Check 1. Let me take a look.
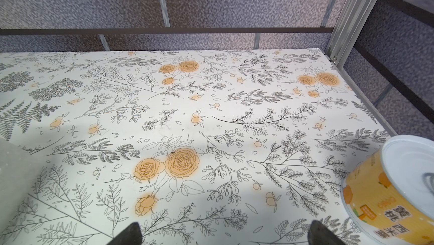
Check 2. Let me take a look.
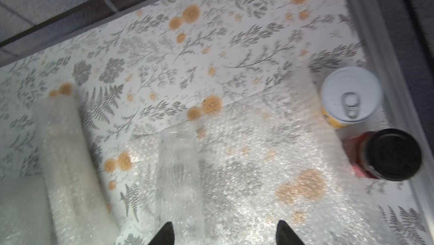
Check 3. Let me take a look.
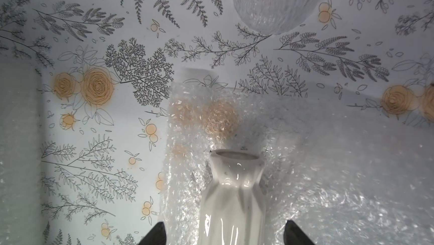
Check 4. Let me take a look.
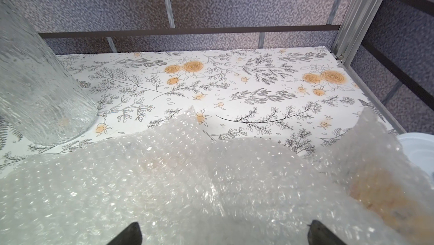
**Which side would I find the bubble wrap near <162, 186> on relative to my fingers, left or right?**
left

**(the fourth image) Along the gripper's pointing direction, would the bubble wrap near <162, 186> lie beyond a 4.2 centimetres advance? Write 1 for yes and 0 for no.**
1

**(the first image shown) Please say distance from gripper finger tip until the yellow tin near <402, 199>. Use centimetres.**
13.5

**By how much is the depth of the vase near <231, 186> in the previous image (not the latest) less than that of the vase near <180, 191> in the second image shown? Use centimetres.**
19.0

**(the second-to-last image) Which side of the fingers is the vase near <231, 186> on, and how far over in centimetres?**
0.6 to the right

